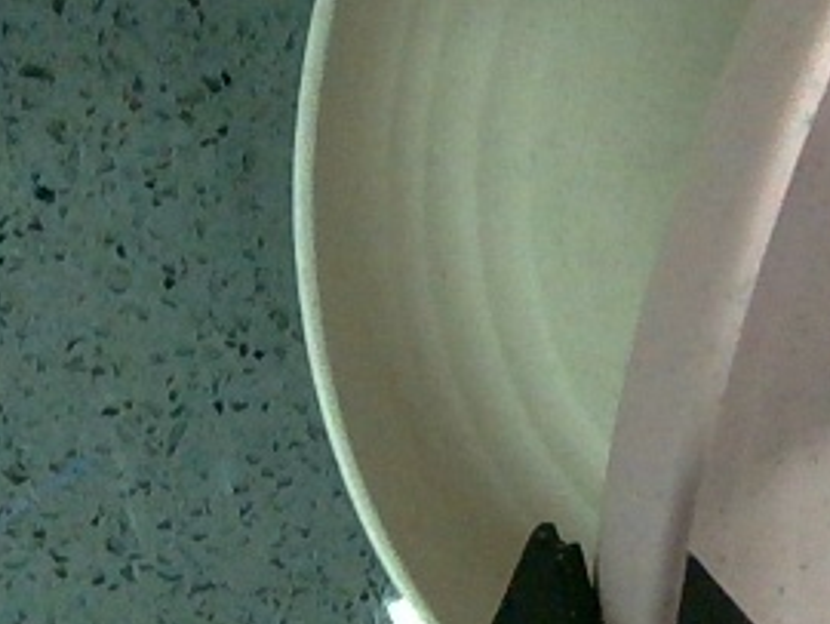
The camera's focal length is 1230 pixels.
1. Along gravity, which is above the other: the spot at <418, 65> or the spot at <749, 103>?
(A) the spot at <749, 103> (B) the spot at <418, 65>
A
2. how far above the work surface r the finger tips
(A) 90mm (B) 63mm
A
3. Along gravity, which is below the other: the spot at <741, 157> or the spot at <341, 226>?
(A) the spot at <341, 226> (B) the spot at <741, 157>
A
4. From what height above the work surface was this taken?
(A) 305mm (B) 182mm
B
